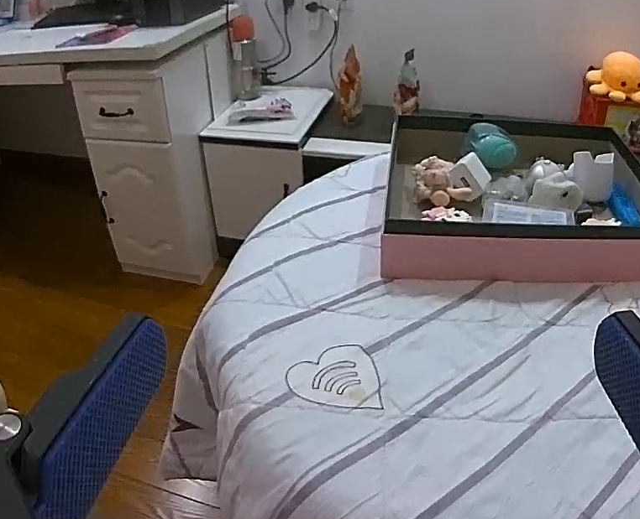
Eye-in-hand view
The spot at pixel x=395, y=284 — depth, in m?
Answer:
0.446 meters
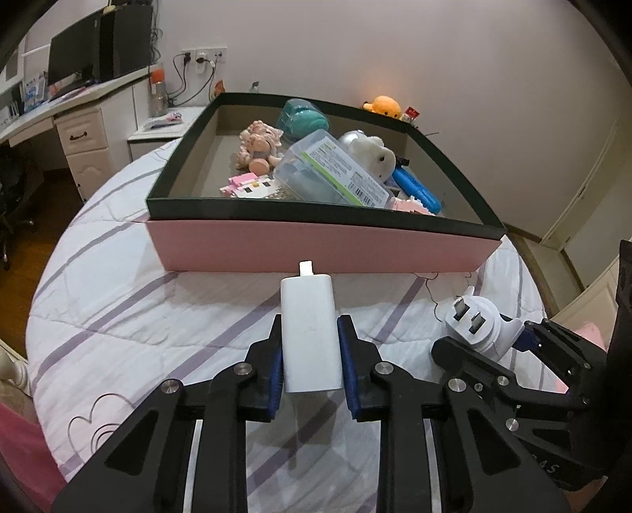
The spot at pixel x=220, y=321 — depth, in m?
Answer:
0.134 meters
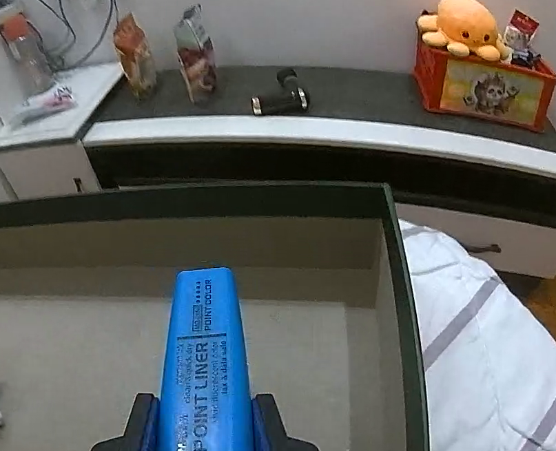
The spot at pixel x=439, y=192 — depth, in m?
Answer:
0.911 meters
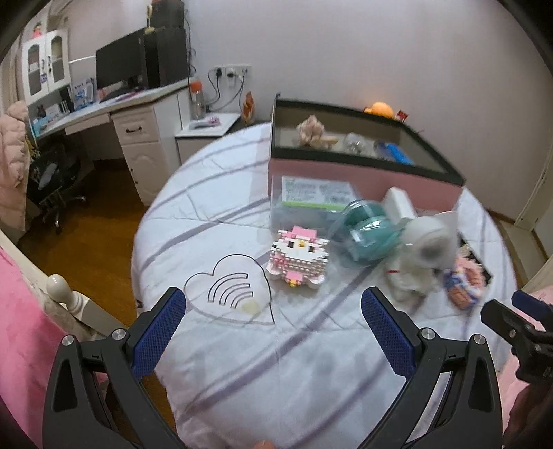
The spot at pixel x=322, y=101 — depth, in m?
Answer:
1.170 meters
